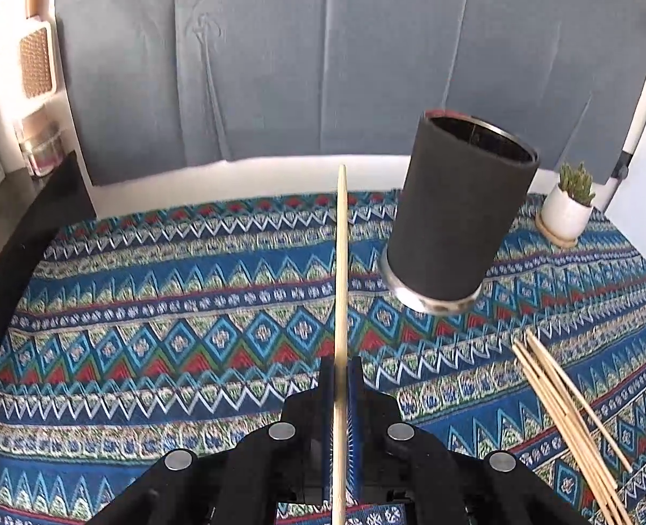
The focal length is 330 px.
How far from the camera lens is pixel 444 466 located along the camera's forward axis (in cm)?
6.2

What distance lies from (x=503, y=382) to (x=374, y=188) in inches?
15.73

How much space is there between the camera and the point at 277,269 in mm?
331

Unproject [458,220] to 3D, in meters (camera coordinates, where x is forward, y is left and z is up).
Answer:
(0.242, -0.105, 0.034)

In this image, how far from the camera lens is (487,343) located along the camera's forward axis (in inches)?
11.02

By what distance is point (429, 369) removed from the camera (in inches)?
10.23

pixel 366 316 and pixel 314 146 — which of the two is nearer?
pixel 366 316

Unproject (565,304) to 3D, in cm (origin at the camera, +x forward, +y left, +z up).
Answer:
(32.2, -29.4, -4.7)

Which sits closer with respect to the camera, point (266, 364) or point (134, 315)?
point (266, 364)

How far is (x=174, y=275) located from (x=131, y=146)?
262 millimetres

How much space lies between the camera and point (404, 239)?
11.48 inches

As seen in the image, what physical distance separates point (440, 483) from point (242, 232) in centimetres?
34.6

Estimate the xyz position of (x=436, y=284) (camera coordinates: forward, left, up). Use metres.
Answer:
(0.289, -0.103, -0.019)

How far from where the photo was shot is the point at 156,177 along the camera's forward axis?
1.548 feet

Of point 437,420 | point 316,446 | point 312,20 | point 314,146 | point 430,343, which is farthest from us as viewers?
point 314,146

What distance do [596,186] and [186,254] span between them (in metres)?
0.949

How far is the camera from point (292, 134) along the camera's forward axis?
1.555 feet

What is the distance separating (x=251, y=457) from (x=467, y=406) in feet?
0.741

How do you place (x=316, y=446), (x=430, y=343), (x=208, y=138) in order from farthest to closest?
(x=208, y=138)
(x=430, y=343)
(x=316, y=446)

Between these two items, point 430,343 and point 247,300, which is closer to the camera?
point 430,343

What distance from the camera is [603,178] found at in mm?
626

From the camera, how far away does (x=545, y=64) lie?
416 mm

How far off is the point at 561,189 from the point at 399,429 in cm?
48.6
